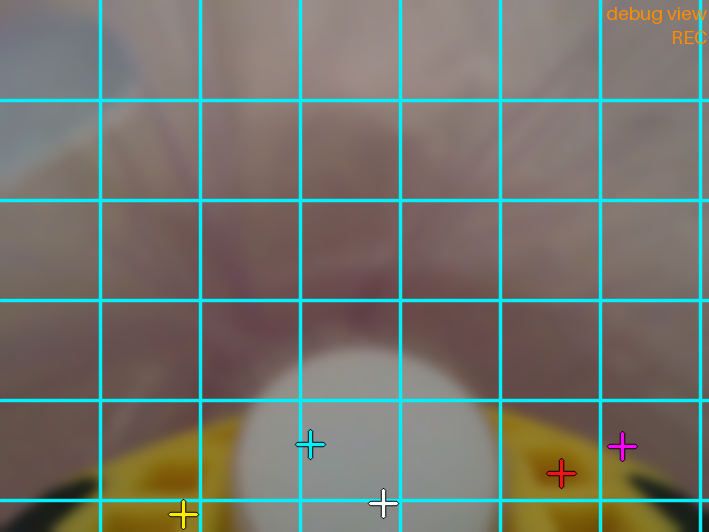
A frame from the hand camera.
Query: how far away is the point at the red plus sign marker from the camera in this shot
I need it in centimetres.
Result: Roughly 7 cm.
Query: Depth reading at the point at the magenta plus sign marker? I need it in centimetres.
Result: Roughly 18 cm.
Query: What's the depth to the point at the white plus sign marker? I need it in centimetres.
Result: Roughly 6 cm.
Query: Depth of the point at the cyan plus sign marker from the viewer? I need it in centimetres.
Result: Roughly 6 cm.
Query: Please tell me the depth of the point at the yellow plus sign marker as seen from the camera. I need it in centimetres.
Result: Roughly 5 cm.
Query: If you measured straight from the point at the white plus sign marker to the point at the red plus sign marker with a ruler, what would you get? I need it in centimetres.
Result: Roughly 3 cm.
